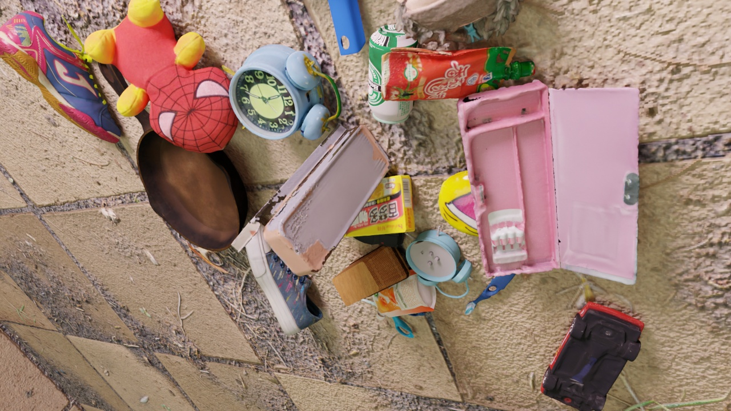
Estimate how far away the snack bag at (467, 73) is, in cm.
53.0
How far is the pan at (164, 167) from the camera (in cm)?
85.5
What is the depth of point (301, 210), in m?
0.586
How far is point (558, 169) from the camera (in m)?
0.538
